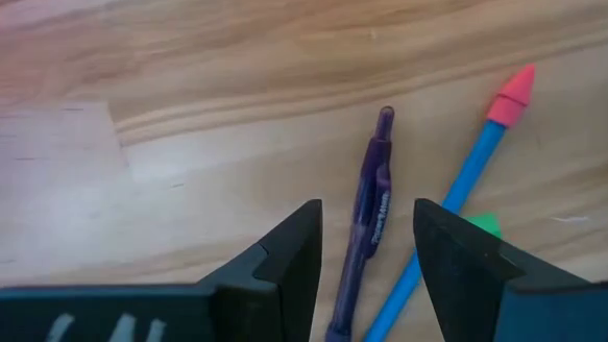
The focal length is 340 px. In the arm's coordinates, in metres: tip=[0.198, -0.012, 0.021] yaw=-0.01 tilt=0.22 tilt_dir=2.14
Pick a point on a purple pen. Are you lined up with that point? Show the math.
Purple pen: at (372, 201)
Going straight down, the gripper lands at: (376, 187)
Error right in the image ≈ -0.001 m
Error up in the image ≈ -0.007 m
Image right, in the arm's axes = (cos(yaw), sin(yaw)) = (cos(-0.01), sin(-0.01)) = (1.000, -0.010)
Image up, in the arm's axes = (-sin(yaw), cos(yaw)) = (0.010, 1.000)
Move = error right × image right + error up × image up = -0.001 × (1.000, -0.010) + (-0.007) × (0.010, 1.000) = (-0.001, -0.007) m
Target = tip + move = (0.198, -0.012) + (-0.001, -0.007) = (0.197, -0.019) m
Distance to move = √((-0.001)² + (-0.007)²) = 0.007 m
Lined up (within 0.02 m)? 0.007 < 0.02, so yes
